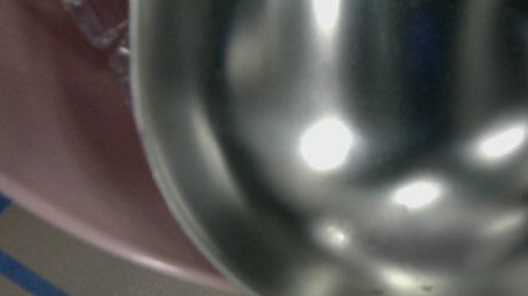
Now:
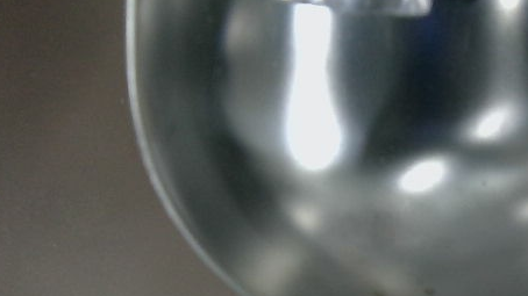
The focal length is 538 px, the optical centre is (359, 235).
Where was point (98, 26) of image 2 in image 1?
out of view
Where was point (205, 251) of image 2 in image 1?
moved
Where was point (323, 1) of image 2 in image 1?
out of view
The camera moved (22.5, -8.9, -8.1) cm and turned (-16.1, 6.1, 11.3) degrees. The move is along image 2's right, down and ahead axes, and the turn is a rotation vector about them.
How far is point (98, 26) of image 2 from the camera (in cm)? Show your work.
In image 1: out of view, so can't triangulate
Estimated depth ≈ 23.4 cm
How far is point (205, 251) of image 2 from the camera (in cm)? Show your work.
In image 1: it moved, so can't triangulate
Estimated depth ≈ 11.7 cm
